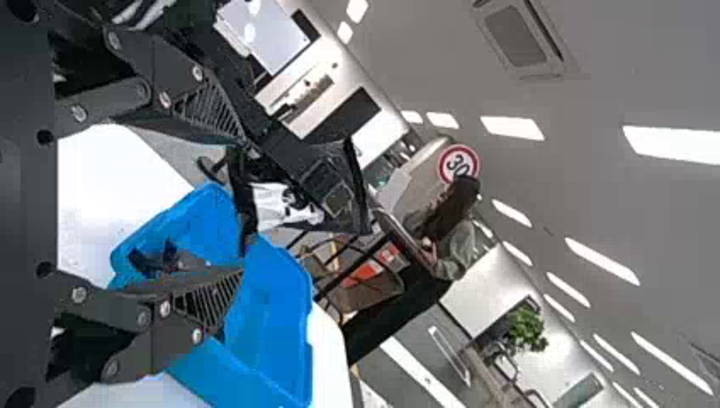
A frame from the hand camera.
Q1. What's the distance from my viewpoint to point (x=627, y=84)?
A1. I'd say 246.1 centimetres.

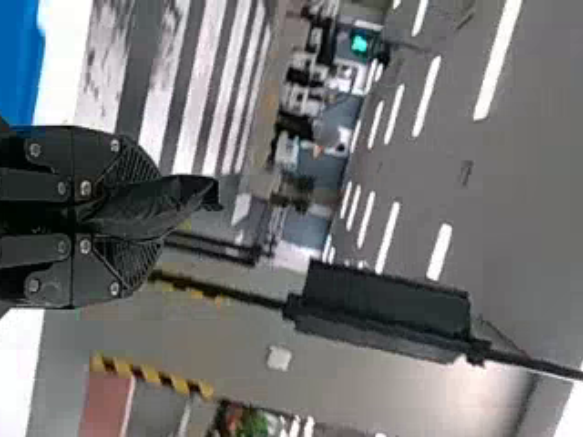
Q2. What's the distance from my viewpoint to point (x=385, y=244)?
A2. I'd say 638.7 centimetres.

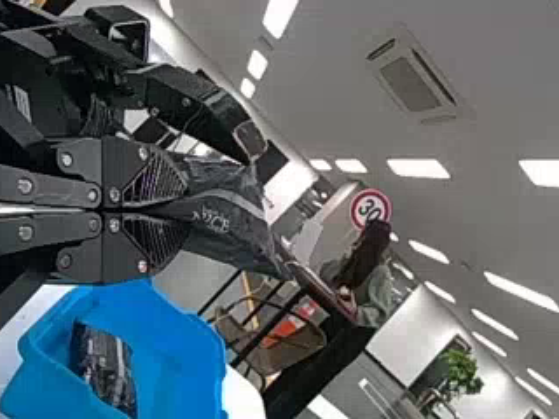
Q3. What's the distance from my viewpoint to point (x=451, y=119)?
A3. I'd say 317.4 centimetres.

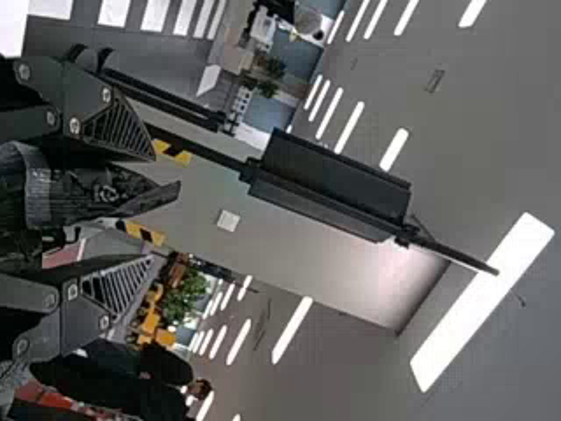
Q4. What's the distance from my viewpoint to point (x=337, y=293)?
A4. I'd say 272.4 centimetres.

